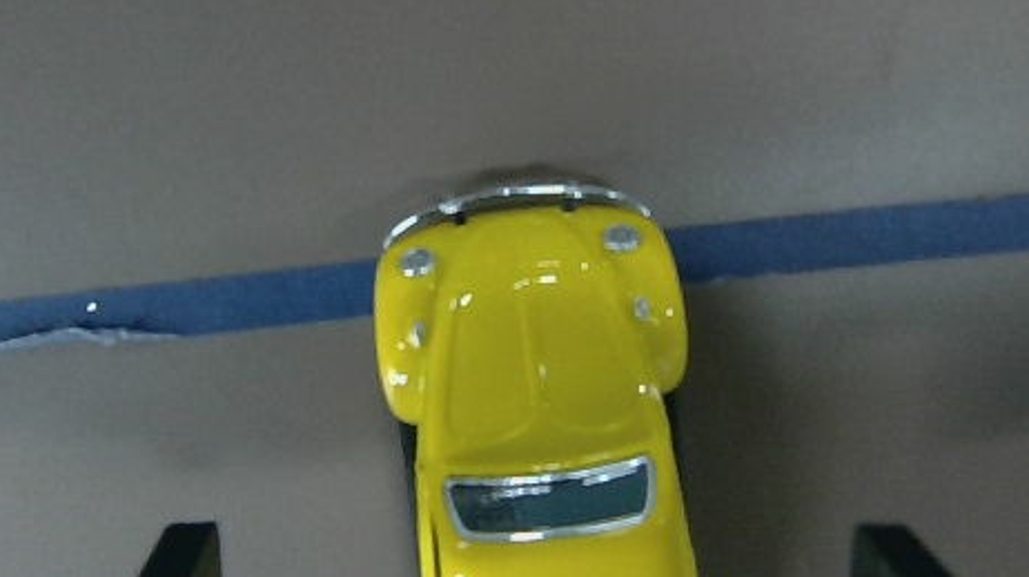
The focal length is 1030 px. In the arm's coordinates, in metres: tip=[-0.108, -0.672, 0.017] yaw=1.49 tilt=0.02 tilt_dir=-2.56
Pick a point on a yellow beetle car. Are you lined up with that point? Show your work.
Yellow beetle car: pixel (528, 313)
Where the gripper would land: (529, 548)
Offset right in the image ≈ 0.001 m
Offset up in the image ≈ 0.038 m
Image right, in the arm's axes = (cos(yaw), sin(yaw)) = (cos(1.49), sin(1.49)) = (0.081, 0.997)
Image up, in the arm's axes = (-sin(yaw), cos(yaw)) = (-0.997, 0.081)
Move = offset right * image right + offset up * image up = 0.001 * (0.081, 0.997) + 0.038 * (-0.997, 0.081) = (-0.038, 0.004) m
Target = tip + move = (-0.108, -0.672) + (-0.038, 0.004) = (-0.146, -0.668) m
Distance to move = sqrt((-0.038)^2 + 0.004^2) = 0.038 m
Lined up (within 0.02 m)? 0.038 >= 0.02, so no
